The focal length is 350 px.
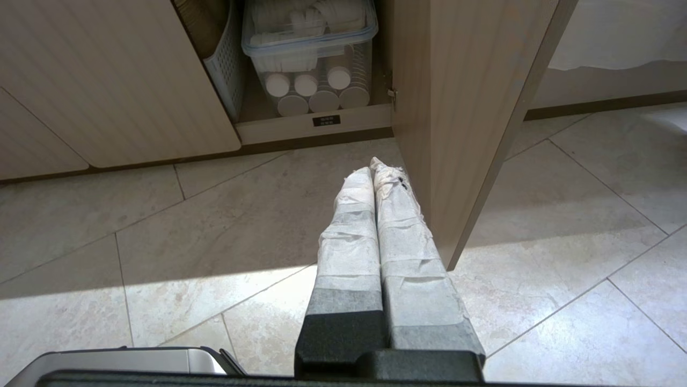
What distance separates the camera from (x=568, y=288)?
27.38 inches

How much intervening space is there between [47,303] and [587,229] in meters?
1.224

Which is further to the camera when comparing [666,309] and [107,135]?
[107,135]

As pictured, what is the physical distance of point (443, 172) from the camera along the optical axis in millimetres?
545

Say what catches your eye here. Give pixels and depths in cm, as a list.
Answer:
- open cabinet door (472, 107): 39.8 cm

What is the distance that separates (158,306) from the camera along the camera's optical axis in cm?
75.0

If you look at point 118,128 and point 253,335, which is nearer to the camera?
point 253,335

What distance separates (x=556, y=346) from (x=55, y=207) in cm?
124.1

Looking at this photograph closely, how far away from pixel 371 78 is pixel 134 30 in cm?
52.6

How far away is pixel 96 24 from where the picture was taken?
612mm

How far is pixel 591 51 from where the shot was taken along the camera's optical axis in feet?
2.442

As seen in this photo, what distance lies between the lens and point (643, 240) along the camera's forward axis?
0.739m

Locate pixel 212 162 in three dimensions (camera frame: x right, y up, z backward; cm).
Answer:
(-37.3, 8.7, -96.9)

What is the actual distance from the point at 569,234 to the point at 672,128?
0.462 meters

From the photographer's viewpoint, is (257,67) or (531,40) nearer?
(531,40)

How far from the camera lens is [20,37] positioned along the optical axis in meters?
0.620

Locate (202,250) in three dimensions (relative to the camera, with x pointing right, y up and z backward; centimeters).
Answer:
(-34.0, -13.3, -81.6)

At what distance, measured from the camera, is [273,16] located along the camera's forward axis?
838mm
